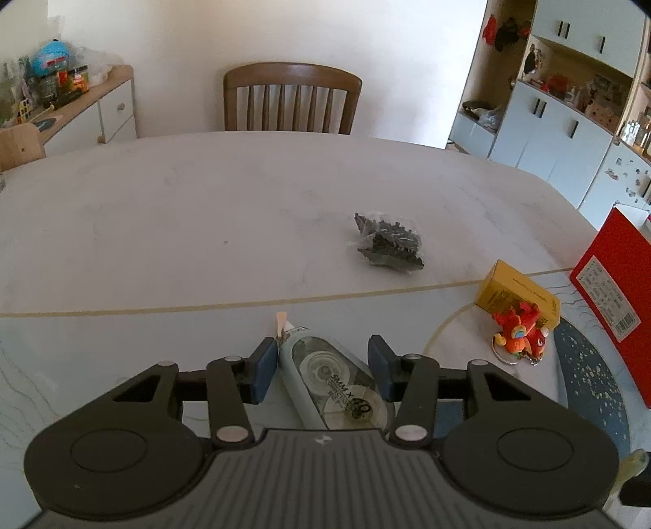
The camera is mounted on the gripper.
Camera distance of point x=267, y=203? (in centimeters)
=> 28 cm
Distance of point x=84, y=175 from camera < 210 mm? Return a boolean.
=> false
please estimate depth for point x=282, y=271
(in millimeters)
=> 222 mm
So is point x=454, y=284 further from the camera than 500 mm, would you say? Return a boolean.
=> false
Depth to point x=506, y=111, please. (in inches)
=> 76 in
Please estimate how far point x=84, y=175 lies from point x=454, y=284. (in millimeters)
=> 433 mm
